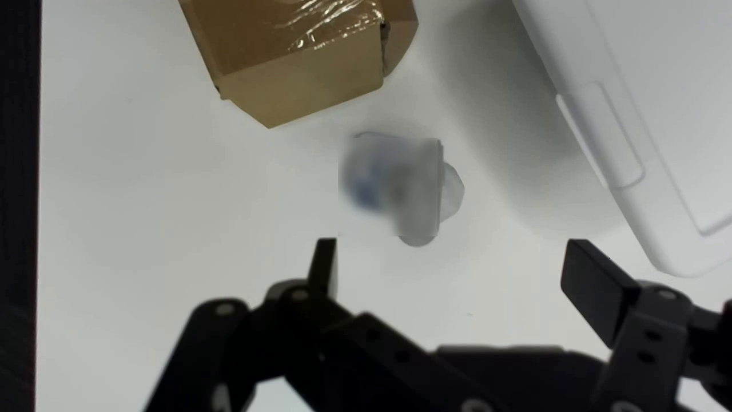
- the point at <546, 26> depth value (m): 0.209
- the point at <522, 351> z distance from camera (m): 0.097
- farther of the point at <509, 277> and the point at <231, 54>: point at <509, 277>
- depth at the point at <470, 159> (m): 0.346
